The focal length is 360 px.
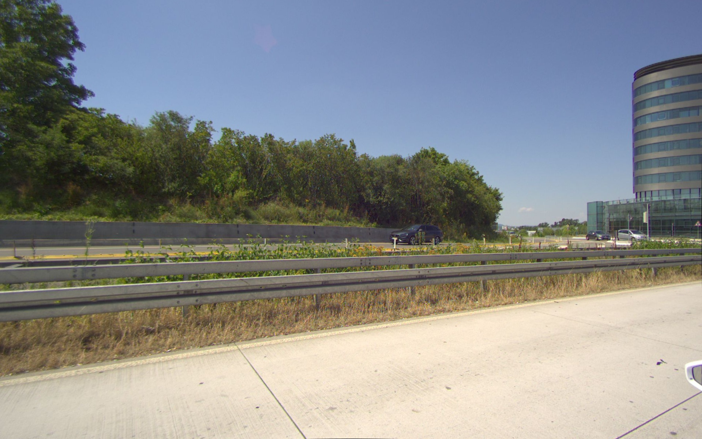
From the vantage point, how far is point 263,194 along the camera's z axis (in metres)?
24.1

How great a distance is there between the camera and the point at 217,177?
22.4 meters

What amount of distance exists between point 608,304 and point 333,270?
529 centimetres

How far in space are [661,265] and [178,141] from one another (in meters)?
24.5

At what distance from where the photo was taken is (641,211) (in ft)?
135

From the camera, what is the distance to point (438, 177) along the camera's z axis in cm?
3891

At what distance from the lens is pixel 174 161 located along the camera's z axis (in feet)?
71.4

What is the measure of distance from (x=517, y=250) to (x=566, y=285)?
1.45 m

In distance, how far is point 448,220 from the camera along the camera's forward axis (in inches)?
1620

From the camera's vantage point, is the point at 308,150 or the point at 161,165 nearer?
the point at 161,165

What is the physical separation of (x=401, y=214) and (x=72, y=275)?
101 feet

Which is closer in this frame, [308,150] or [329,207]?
[329,207]

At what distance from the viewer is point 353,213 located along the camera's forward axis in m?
28.3

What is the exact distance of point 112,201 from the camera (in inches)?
694

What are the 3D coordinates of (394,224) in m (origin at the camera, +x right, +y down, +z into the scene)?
(3.43, 0.17, 30.13)

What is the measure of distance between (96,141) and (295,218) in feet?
37.4

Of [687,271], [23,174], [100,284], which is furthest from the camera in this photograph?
[23,174]

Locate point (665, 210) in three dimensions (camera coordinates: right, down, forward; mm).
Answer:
(68469, -2535, 79055)

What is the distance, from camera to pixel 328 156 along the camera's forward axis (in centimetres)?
2821

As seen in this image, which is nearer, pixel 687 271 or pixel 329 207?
pixel 687 271

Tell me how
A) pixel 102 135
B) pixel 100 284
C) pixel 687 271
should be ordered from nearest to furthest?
1. pixel 100 284
2. pixel 687 271
3. pixel 102 135

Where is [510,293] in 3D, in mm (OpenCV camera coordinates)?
(3271, 1423, 7526)

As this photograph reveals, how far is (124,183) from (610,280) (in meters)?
22.3
